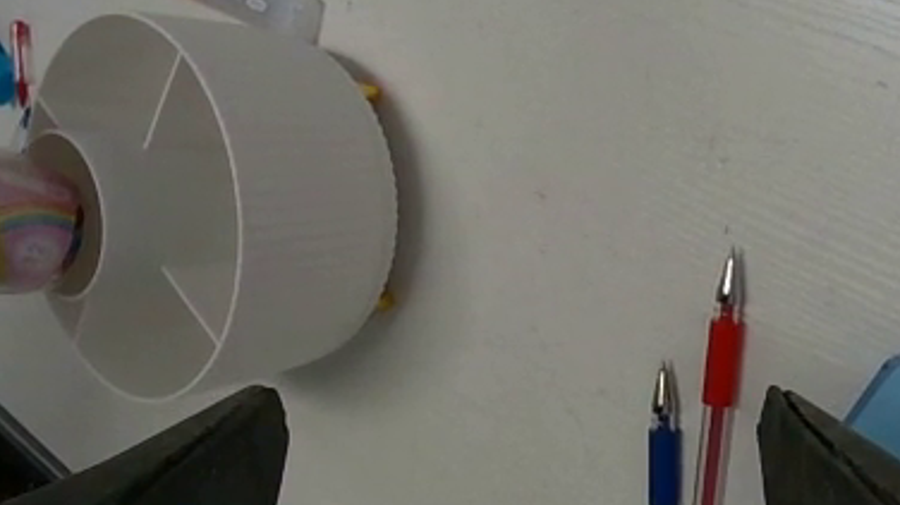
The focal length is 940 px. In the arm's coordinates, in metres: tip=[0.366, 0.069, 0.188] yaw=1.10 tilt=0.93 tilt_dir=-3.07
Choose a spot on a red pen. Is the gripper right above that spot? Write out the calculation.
Red pen: at (728, 329)
Where the gripper would land: (867, 301)
Gap right in the image ~ -0.043 m
Gap up in the image ~ -0.012 m
Image right, in the arm's axes = (cos(yaw), sin(yaw)) = (cos(1.10), sin(1.10)) = (0.454, 0.891)
Image up, in the arm's axes = (-sin(yaw), cos(yaw)) = (-0.891, 0.454)
Move = gap right * image right + gap up * image up = -0.043 * (0.454, 0.891) + (-0.012) * (-0.891, 0.454) = (-0.009, -0.044) m
Goal = tip + move = (0.366, 0.069) + (-0.009, -0.044) = (0.357, 0.025) m
Length of the move = sqrt((-0.009)**2 + (-0.044)**2) = 0.045 m
Lined up (within 0.02 m)? 0.045 >= 0.02, so no
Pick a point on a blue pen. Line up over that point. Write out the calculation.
Blue pen: at (664, 496)
Where the gripper would land: (867, 301)
Gap right in the image ~ -0.068 m
Gap up in the image ~ -0.076 m
Image right, in the arm's axes = (cos(yaw), sin(yaw)) = (cos(1.10), sin(1.10)) = (0.454, 0.891)
Image up, in the arm's axes = (-sin(yaw), cos(yaw)) = (-0.891, 0.454)
Move = gap right * image right + gap up * image up = -0.068 * (0.454, 0.891) + (-0.076) * (-0.891, 0.454) = (0.037, -0.095) m
Goal = tip + move = (0.366, 0.069) + (0.037, -0.095) = (0.403, -0.026) m
Length of the move = sqrt(0.037**2 + (-0.095)**2) = 0.102 m
Already lined up (within 0.02 m)? 0.102 >= 0.02, so no
